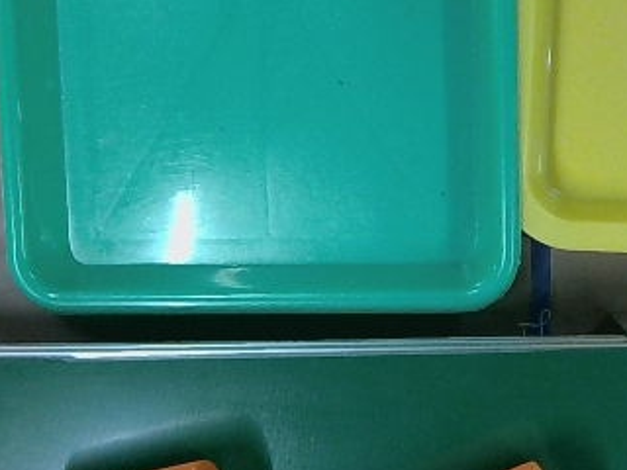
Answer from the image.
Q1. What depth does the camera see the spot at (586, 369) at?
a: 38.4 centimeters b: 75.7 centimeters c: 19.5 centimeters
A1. a

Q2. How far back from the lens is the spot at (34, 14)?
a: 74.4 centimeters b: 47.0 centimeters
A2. b

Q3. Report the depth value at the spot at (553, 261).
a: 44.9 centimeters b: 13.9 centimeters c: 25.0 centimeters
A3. a

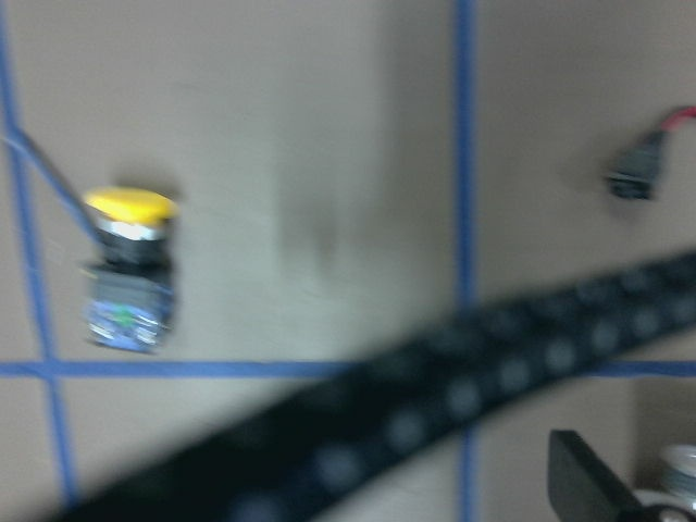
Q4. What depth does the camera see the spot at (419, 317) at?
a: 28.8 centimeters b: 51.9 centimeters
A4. a

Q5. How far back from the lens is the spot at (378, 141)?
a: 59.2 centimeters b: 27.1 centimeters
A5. b

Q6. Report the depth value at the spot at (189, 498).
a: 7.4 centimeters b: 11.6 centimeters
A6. b

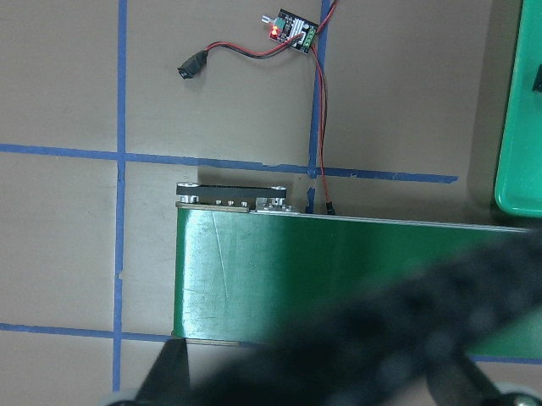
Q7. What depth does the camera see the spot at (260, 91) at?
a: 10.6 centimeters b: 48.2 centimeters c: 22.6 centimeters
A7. b

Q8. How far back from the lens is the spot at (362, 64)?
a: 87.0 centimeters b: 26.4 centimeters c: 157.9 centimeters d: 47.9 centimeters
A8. d

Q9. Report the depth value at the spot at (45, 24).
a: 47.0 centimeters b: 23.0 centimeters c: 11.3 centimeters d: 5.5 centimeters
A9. a

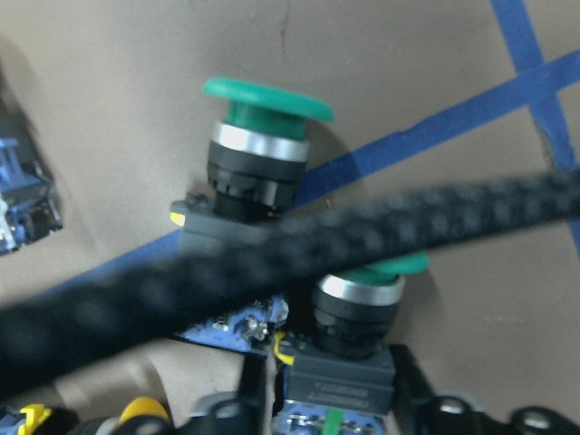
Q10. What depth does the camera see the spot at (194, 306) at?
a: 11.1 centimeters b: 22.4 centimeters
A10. a

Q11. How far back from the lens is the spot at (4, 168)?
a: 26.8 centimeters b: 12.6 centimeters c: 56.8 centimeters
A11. b

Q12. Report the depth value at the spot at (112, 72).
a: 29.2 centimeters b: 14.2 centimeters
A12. b

